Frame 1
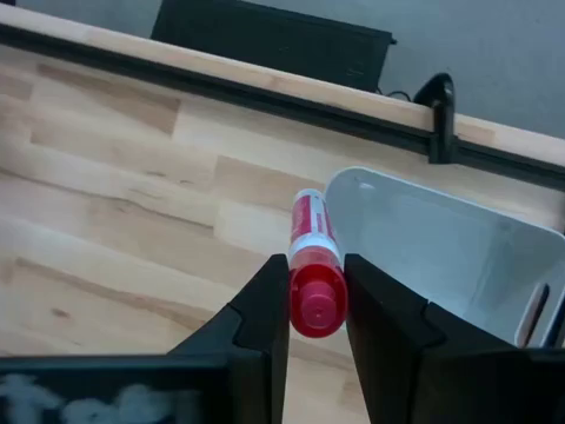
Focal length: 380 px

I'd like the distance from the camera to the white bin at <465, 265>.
36.9 centimetres
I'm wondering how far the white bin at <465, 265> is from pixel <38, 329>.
47.5 centimetres
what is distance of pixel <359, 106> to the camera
36.9 centimetres
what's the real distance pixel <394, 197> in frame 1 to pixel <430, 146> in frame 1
5.8 centimetres
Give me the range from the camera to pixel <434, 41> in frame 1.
104.5 centimetres
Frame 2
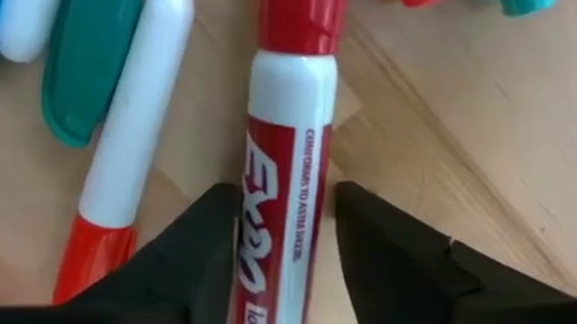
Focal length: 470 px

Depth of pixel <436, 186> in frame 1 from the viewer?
36.8 centimetres
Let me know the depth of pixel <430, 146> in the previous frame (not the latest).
34.2 centimetres
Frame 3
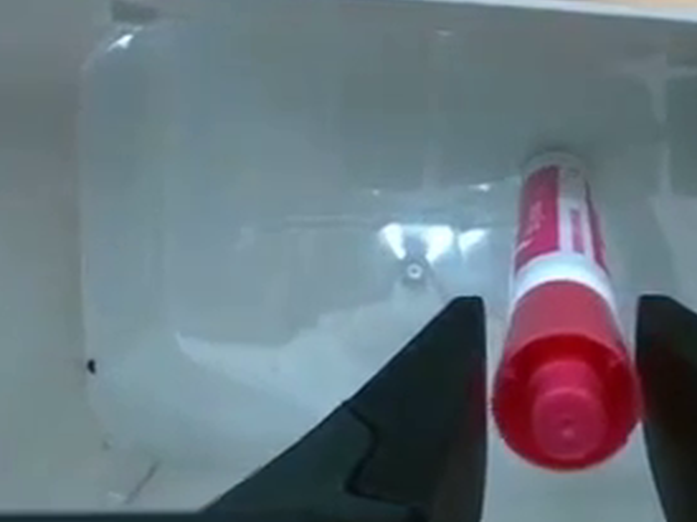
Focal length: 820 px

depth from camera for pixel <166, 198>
23.1 centimetres
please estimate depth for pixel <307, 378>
23.8 centimetres
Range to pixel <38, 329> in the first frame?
44.6 centimetres
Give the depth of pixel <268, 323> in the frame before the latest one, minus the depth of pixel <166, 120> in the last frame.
-12.5 centimetres
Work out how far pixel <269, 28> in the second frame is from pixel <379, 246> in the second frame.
4.2 centimetres
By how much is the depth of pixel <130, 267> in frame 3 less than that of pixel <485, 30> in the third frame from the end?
78.7 centimetres
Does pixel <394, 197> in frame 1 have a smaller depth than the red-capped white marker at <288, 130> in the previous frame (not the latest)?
no
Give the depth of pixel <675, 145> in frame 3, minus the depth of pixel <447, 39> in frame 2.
9.7 centimetres
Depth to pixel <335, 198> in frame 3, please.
22.2 centimetres
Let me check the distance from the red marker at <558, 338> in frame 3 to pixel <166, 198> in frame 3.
15.4 centimetres
